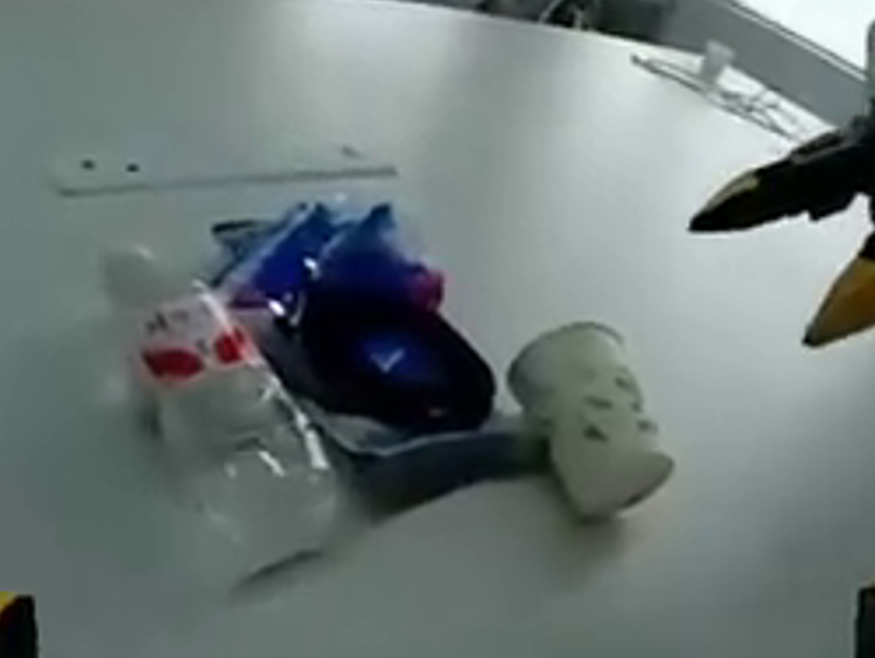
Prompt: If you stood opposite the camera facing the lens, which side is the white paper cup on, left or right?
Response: left

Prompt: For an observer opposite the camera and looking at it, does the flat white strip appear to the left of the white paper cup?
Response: no

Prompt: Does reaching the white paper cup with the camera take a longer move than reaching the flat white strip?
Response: no

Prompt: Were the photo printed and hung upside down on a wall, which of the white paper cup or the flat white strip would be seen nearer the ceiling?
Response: the white paper cup

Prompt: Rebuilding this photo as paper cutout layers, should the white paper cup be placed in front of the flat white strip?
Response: yes

